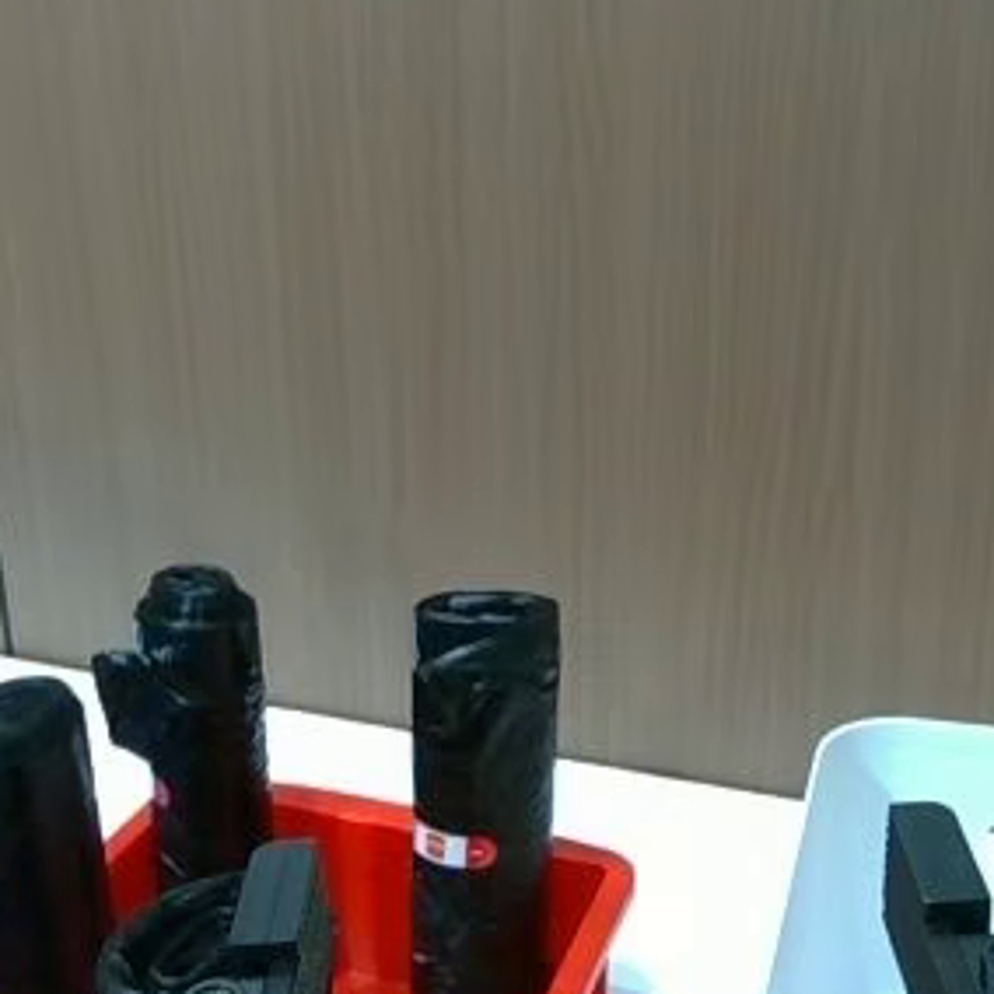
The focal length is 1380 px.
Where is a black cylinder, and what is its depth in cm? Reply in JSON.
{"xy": [484, 684], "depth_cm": 41.2}
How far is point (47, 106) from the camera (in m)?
0.636
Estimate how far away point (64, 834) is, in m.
0.365
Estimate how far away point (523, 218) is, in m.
0.581
